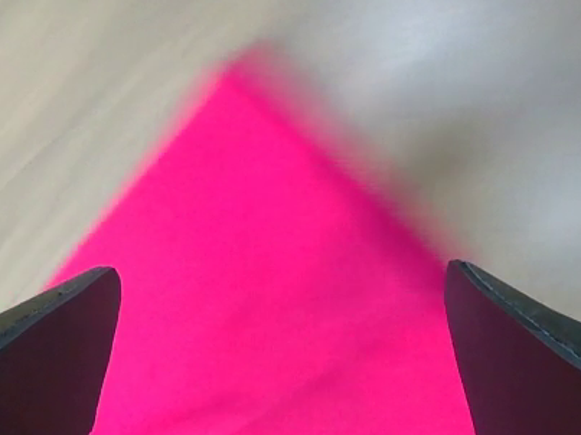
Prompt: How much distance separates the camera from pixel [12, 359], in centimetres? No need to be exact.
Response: 10 cm

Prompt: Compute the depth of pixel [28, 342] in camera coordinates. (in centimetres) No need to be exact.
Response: 10 cm

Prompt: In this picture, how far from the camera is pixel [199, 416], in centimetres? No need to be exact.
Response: 27 cm

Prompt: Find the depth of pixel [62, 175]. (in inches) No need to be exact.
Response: 11 in

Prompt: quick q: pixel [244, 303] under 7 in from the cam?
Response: no

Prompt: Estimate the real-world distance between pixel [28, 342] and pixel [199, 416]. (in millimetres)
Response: 189 mm

